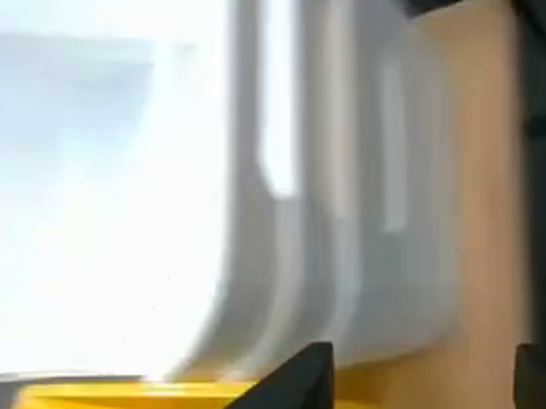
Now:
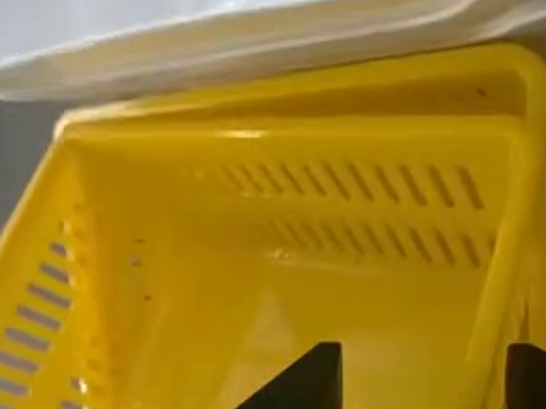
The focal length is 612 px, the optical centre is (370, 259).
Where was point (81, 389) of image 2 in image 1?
out of view
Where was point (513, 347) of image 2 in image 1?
on the gripper
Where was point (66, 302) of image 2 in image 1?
out of view
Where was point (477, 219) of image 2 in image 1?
out of view
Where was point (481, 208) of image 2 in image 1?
out of view
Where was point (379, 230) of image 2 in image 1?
out of view
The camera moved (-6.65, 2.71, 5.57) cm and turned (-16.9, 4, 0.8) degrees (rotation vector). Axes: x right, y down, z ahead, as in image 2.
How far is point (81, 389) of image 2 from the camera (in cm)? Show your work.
Same point in image 1: out of view, so can't triangulate
Estimated depth ≈ 23.2 cm
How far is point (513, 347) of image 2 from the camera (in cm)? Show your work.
Same point in image 1: it moves with the camera, so can't triangulate
Estimated depth ≈ 10.2 cm
